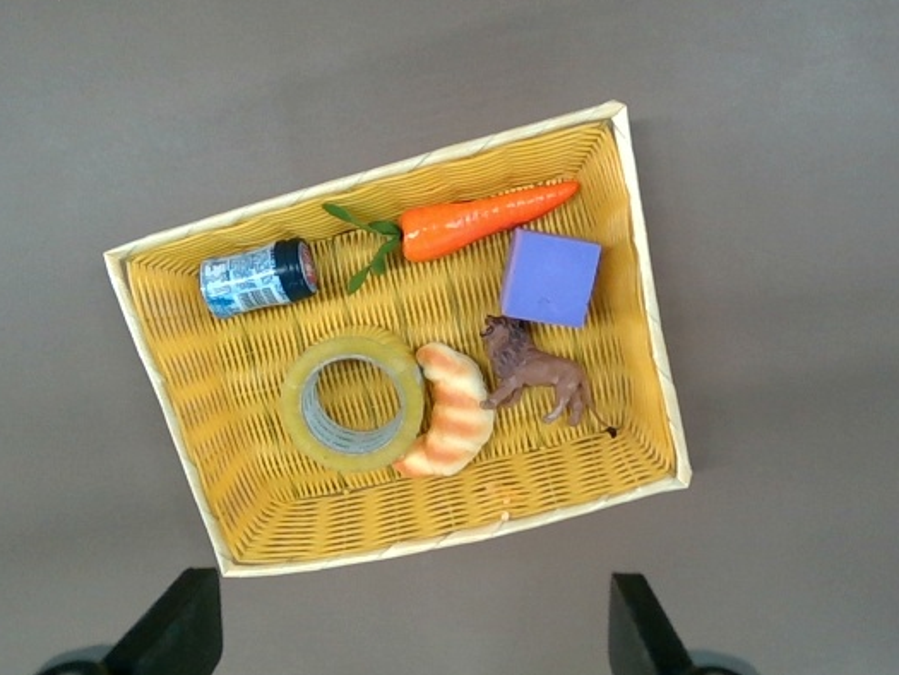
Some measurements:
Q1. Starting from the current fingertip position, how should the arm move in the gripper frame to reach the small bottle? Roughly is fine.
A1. Left 5 inches; up 3 inches; forward 14 inches.

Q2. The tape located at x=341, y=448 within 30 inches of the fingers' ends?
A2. Yes.

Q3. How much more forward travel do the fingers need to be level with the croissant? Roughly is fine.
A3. 14 inches.

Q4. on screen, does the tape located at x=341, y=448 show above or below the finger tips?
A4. Above.

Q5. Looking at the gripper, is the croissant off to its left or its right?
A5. Right.

